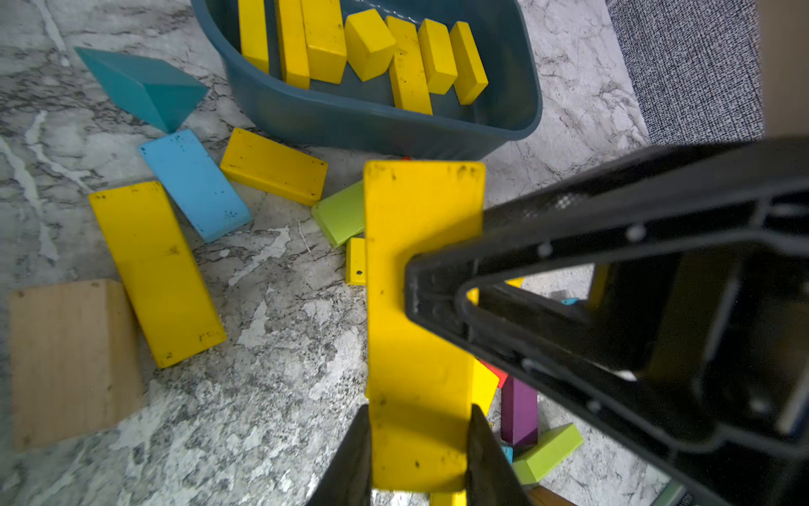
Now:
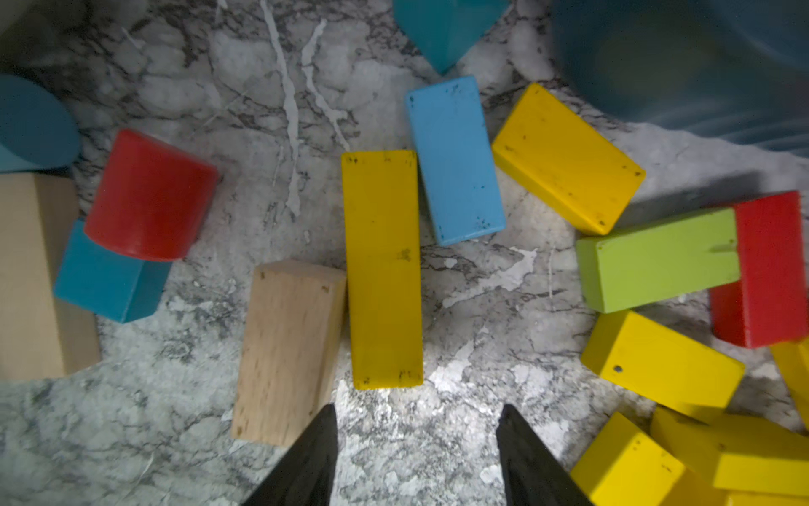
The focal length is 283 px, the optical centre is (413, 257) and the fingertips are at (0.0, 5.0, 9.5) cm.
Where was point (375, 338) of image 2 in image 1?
[167, 319]
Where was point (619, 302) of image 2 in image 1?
[343, 234]
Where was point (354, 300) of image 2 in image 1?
[136, 299]
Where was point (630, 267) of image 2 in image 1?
[340, 212]
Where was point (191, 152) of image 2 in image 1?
out of view
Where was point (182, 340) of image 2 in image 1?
out of view
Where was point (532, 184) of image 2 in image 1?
[259, 183]
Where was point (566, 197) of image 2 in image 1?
[284, 185]
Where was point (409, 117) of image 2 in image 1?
[147, 162]
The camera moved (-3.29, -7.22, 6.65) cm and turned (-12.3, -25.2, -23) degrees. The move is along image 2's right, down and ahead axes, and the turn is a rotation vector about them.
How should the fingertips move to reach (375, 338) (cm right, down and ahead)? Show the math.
Same point in image 1: (167, 319)
Lens distortion: small
With the camera's turn undone = (167, 319) rotated by (12.3, 25.2, 23) degrees = (337, 194)
Shift in y = 194 − 338 = -144 px
Pixels from centre = 194 − 257 = -63 px
Depth = (focal length × move down − pixels from centre × move ahead) / shift = (283 × (-7.22) − (-63) × 6.65) / (-144) = (-2043.26 − (-418.95)) / (-144) = -1624.31 / (-144) = 11.3 cm
Right of the camera ≈ -1.5 cm
Down from the camera ≈ 3.0 cm
From the fingertips = (right, down, depth) − fingertips = (-1.5, 3.0, 11.3) − (0.0, 5.0, 9.5) = (-1.5, -2.0, 1.8) cm
Between the fingers? no
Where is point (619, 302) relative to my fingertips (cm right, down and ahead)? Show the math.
Same point in image 1: (343, 234)
Lens distortion: small
With the camera's turn undone = (343, 234) rotated by (12.3, 25.2, 23) degrees = (495, 170)
Shift in y = 170 − 302 = -132 px
Pixels from centre = 170 − 257 = -87 px
Depth = (focal length × move down − pixels from centre × move ahead) / shift = (283 × (-7.22) − (-87) × 6.65) / (-132) = (-2043.26 − (-578.55)) / (-132) = -1464.71 / (-132) = 11.1 cm
Right of the camera ≈ 8.1 cm
Down from the camera ≈ 1.6 cm
From the fingertips = (right, down, depth) − fingertips = (8.1, 1.6, 11.1) − (0.0, 5.0, 9.5) = (8.1, -3.4, 1.6) cm
Between the fingers? no
